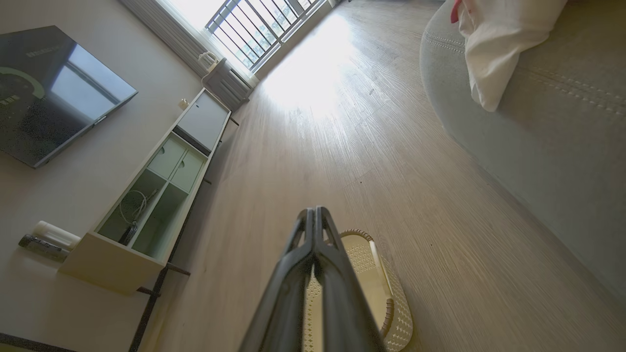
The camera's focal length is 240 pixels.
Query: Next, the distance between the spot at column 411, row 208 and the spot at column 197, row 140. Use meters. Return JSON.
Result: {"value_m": 1.867}
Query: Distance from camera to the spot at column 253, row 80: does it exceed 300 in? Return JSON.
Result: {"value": false}
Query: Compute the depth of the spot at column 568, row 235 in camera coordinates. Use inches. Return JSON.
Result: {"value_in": 10.3}
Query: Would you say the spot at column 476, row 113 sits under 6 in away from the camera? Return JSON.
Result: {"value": false}
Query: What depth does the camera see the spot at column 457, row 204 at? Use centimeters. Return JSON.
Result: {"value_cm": 54.9}
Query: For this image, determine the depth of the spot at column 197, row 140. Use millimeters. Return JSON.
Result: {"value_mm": 1995}
